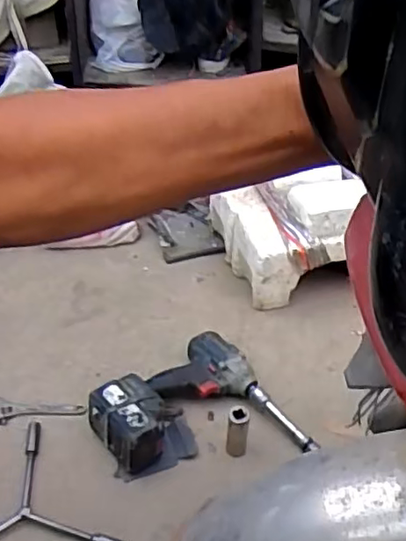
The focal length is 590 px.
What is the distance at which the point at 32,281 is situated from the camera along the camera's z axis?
1.079m

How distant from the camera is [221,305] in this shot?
1.043 metres

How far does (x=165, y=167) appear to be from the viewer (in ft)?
1.028

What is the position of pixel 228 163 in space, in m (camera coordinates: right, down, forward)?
(0.013, -0.056, 0.305)

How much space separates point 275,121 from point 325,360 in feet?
2.306

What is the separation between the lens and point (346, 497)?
1.078 ft

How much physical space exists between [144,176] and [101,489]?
22.64 inches

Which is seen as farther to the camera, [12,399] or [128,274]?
[128,274]

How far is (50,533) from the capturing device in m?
0.734

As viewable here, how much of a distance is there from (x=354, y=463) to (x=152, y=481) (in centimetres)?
50.4

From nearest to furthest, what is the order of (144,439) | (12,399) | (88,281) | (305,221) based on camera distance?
(144,439) < (12,399) < (305,221) < (88,281)

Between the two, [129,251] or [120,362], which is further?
[129,251]

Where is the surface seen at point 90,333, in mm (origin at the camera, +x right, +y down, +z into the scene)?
(-185, 103, 989)

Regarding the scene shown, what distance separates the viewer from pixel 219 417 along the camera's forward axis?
0.870 meters

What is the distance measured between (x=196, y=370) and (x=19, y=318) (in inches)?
12.75

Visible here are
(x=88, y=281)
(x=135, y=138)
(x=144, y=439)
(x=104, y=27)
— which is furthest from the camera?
(x=104, y=27)

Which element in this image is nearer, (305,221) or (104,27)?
(305,221)

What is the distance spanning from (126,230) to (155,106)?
888mm

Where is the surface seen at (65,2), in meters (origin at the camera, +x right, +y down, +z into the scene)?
(-0.270, -0.528, 1.161)

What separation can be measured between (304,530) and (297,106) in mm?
232

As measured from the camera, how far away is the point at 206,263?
1.139 metres

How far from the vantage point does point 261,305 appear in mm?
1027

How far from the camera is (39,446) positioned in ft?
2.689
